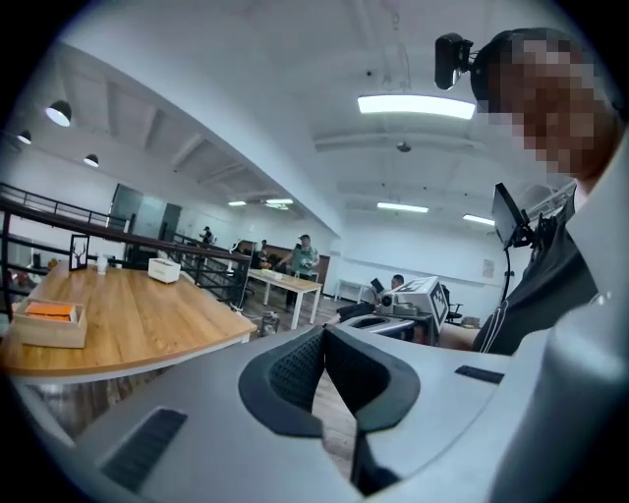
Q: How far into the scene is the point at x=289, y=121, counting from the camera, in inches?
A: 81 inches
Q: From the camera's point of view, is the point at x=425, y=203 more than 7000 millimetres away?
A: no
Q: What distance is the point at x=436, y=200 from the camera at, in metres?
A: 3.51 metres
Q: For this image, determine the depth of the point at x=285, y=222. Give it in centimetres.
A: 568 centimetres
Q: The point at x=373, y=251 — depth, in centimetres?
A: 480 centimetres
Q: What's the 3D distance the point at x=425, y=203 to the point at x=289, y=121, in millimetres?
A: 4092 millimetres
